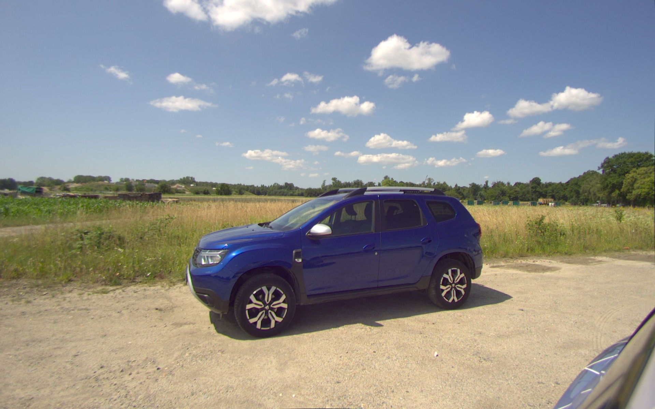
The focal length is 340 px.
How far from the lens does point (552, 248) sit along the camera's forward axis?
9.99 m

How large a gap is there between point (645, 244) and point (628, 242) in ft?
2.18

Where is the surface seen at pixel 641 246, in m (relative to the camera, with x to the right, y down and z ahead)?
(10.72, 1.49, 11.40)

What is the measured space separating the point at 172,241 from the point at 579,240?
1219 cm

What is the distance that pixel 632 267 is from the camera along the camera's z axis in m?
7.98

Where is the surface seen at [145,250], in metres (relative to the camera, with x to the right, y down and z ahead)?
(-3.83, 1.03, 7.30)

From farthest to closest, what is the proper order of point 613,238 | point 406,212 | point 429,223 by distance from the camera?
point 613,238, point 406,212, point 429,223

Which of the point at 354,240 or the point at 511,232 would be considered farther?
the point at 511,232

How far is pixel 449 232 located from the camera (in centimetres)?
477

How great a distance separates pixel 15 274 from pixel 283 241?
500 centimetres

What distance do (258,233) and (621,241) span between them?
1337 centimetres

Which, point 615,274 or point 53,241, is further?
point 615,274

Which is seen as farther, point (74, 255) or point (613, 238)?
point (613, 238)

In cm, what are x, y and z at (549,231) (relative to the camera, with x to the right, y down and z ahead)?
(762, 101, 1141)

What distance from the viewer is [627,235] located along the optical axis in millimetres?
11917

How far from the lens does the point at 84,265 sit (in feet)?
19.8

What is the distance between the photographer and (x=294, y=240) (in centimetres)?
397

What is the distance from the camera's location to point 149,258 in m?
6.34

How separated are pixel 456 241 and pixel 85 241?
7.30 metres

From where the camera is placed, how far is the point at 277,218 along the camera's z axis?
512cm

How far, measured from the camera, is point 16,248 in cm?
673

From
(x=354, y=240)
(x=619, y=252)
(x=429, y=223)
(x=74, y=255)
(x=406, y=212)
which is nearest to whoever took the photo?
(x=354, y=240)

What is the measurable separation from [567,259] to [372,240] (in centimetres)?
780
